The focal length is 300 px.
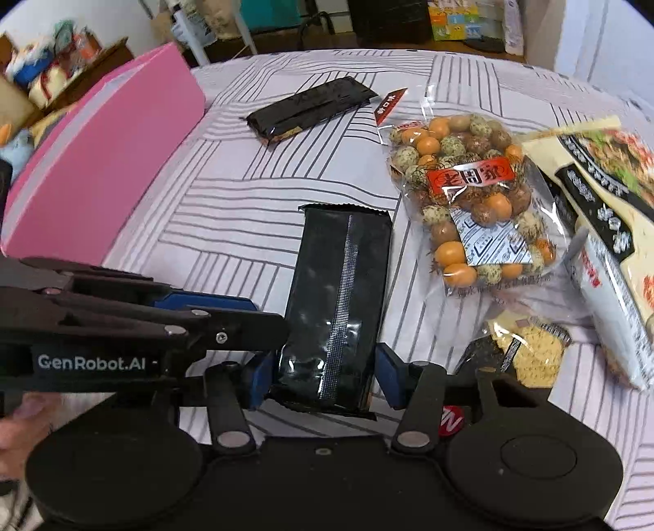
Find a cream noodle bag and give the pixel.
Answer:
(605, 184)

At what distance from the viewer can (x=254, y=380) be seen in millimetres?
106

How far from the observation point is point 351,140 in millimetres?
231

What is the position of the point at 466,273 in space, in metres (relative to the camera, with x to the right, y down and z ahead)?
(0.074, -0.005, 0.147)

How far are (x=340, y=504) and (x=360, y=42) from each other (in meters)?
1.65

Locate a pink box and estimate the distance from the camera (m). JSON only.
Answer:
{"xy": [102, 171], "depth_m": 0.228}

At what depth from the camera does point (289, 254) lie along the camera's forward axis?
198 mm

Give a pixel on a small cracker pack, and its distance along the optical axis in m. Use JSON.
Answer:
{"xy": [523, 347], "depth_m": 0.131}

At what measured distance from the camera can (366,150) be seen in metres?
0.22

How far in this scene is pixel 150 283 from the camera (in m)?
0.14

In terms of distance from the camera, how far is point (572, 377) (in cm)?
12.4

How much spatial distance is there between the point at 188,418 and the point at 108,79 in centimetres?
49.3

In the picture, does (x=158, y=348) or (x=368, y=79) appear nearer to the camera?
(x=158, y=348)

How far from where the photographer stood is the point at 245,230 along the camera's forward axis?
8.56 inches

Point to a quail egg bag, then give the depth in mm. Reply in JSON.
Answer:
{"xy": [390, 104], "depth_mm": 215}

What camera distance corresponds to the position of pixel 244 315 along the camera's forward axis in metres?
0.12

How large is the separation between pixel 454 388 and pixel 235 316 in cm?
8.6

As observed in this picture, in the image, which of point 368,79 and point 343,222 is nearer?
point 343,222

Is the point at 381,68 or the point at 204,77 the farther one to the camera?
the point at 204,77

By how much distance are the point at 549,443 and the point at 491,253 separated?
122 mm

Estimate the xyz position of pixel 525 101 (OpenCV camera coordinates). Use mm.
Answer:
(204, -184, 218)

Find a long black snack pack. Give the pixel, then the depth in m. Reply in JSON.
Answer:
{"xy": [339, 294], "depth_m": 0.151}
